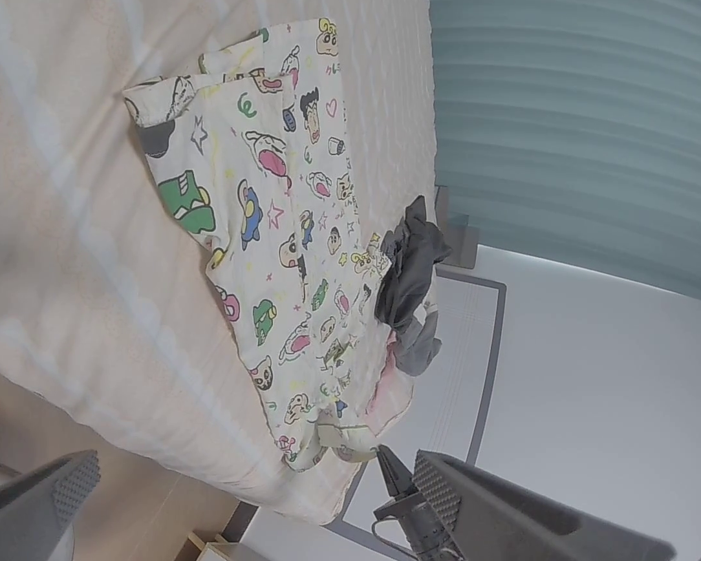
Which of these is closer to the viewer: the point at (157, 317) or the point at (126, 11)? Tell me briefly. I'd say the point at (126, 11).
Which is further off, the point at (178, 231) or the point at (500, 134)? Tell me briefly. Probably the point at (500, 134).
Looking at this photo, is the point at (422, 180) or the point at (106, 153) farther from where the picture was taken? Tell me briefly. It would be the point at (422, 180).
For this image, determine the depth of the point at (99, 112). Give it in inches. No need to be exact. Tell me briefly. The depth is 5 inches.
